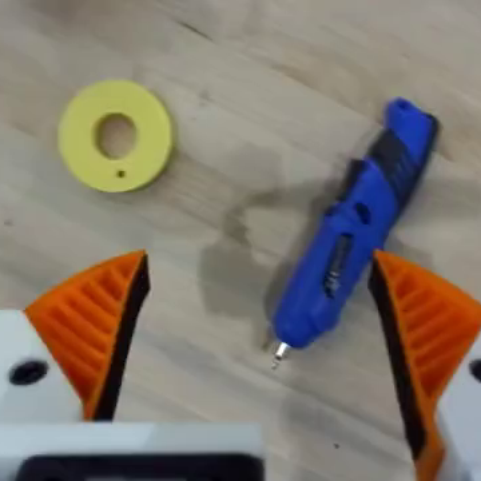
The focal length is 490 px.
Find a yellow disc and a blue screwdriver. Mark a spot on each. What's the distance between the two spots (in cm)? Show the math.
Yellow disc: at (110, 98), depth ~ 38.2 cm
Blue screwdriver: at (382, 175), depth ~ 35.9 cm
Gap across the image ~ 21.6 cm
Depth gap = 38.2 - 35.9 = 2.3 cm
Distance = sqrt(gap across the image**2 + depth gap**2) = sqrt(21.6**2 + 2.3**2) = 21.7 cm
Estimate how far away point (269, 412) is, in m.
0.414
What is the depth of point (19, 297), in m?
0.415
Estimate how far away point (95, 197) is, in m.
0.405
